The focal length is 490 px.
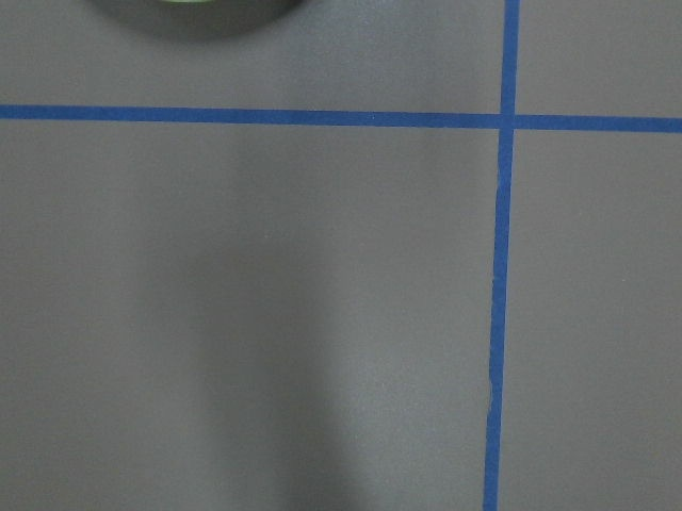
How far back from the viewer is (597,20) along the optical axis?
0.336 meters

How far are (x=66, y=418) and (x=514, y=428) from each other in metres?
0.327

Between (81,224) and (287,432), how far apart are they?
211mm

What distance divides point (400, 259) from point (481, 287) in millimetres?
61

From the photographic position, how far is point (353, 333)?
1.157ft

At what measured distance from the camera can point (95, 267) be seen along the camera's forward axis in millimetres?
354

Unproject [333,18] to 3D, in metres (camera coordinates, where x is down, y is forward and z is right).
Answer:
(-0.163, 0.340, -0.006)

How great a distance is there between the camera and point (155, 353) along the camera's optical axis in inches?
14.04

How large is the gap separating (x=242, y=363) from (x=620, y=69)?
336mm

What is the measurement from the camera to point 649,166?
34.1 centimetres

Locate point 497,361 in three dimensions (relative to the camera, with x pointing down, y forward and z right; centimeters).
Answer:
(7.7, 35.2, 11.2)

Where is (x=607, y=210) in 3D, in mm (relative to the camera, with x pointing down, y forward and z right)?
(-30, 343, 187)

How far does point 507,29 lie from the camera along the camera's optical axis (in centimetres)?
33.7

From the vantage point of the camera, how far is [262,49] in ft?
1.123

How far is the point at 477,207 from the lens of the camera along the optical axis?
0.345m

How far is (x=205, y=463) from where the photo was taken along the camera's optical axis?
0.361m

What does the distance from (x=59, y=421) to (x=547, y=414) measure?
356 millimetres

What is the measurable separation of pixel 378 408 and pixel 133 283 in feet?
0.651
